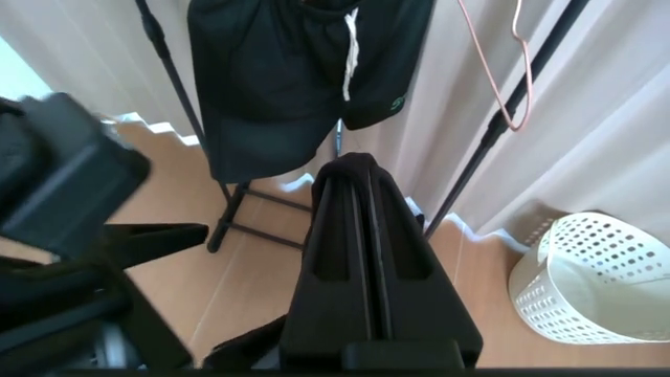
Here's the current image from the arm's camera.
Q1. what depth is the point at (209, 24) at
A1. 467 millimetres

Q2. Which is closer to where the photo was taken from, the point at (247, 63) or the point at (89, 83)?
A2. the point at (247, 63)

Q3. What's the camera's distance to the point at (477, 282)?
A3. 1299 millimetres

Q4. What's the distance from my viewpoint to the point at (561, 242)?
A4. 1241 millimetres

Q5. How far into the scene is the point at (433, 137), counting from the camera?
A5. 1068 millimetres

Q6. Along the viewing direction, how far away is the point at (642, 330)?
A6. 1032 millimetres

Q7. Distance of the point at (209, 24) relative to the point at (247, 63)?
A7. 80 millimetres

